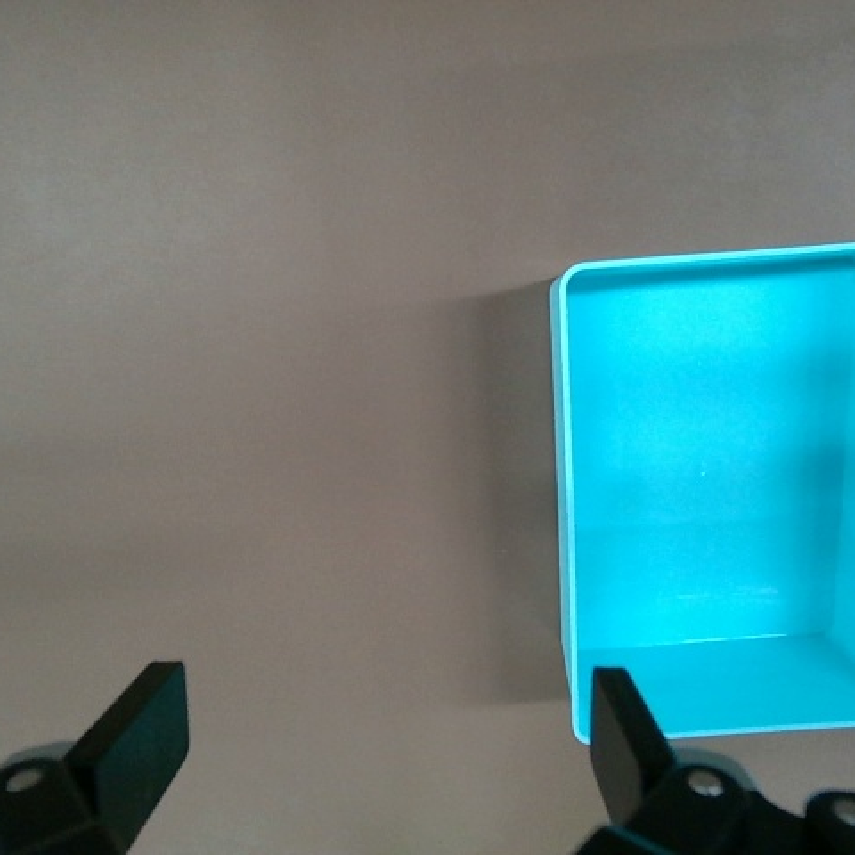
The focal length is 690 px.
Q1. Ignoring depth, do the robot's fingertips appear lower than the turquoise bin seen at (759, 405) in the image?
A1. yes

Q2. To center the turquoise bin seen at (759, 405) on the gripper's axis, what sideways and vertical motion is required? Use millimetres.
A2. 253mm right / 37mm up

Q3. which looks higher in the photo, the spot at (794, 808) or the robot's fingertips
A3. the robot's fingertips

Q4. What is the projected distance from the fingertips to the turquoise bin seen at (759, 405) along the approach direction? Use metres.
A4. 0.356m

